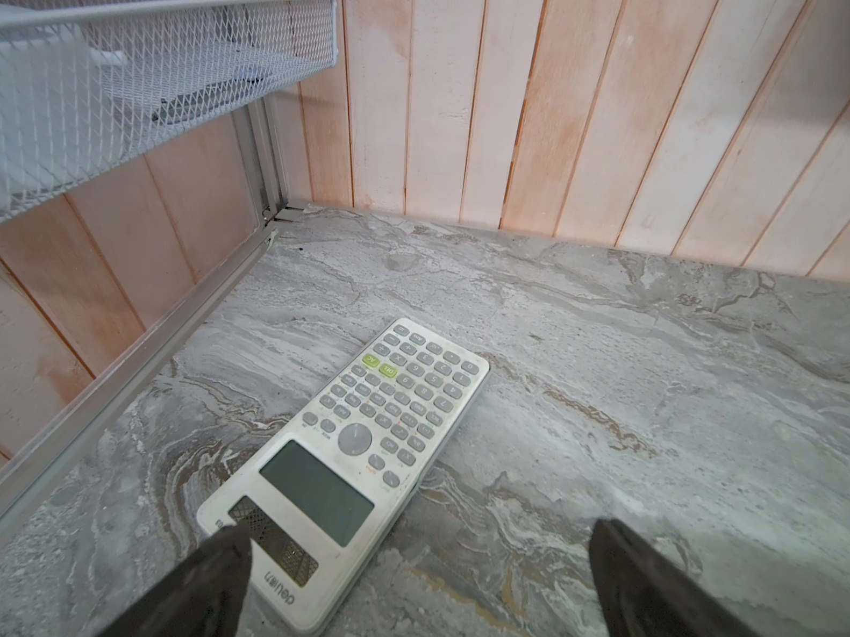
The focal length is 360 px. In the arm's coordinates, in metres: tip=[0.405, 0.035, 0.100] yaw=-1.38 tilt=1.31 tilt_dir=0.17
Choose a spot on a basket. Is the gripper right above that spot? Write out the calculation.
Basket: at (51, 90)
Spot straight below the gripper: (411, 618)
Offset right in the picture ≈ -0.129 m
Offset up in the picture ≈ 0.106 m
Picture right, in the arm's axes = (cos(yaw), sin(yaw)) = (cos(-1.38), sin(-1.38)) = (0.190, -0.982)
Picture up, in the arm's axes = (-sin(yaw), cos(yaw)) = (0.982, 0.190)
Move = offset right · picture right + offset up · picture up = -0.129 · (0.190, -0.982) + 0.106 · (0.982, 0.190) = (0.080, 0.147) m
Goal = tip + move = (0.405, 0.035) + (0.080, 0.147) = (0.485, 0.182) m
Distance to move = √(0.080² + 0.147²) = 0.167 m
Lined up (within 0.02 m)? 0.167 ≥ 0.02, so no
